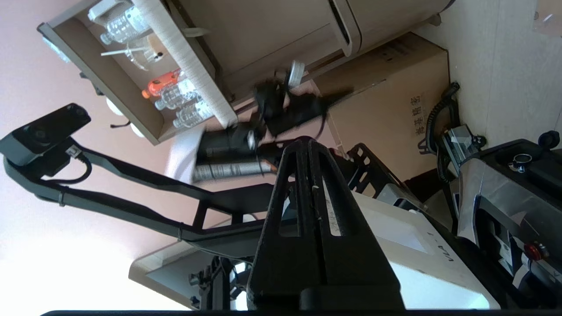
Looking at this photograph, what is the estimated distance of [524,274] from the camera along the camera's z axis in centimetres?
55.0

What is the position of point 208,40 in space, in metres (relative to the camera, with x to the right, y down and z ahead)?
(-0.268, -0.424, 1.023)

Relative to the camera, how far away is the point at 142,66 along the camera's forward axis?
2.595ft

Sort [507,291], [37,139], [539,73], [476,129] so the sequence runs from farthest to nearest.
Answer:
[476,129], [539,73], [507,291], [37,139]

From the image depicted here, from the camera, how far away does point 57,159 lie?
294mm

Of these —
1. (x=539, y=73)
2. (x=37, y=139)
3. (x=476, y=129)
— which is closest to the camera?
(x=37, y=139)

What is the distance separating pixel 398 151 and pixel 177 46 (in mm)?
809

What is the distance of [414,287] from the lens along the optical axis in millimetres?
327

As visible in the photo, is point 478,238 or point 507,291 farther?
point 478,238

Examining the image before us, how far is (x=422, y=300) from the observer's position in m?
0.337

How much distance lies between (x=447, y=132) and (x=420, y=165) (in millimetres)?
182

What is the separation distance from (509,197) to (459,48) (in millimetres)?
559

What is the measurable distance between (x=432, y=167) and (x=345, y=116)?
45.9 cm

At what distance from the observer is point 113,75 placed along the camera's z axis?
86.4cm

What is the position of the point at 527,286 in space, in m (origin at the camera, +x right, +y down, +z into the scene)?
(0.472, 0.246, 0.554)

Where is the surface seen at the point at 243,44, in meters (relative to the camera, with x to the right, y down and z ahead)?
(-0.146, -0.420, 1.053)

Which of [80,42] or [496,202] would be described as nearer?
[496,202]

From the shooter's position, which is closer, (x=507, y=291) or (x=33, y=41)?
(x=507, y=291)

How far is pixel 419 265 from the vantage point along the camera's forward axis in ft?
1.090

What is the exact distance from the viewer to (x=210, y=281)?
1.060 metres

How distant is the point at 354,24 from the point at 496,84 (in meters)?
0.398

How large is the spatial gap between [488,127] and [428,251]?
65.5 centimetres

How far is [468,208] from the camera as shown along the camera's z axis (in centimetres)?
59.3
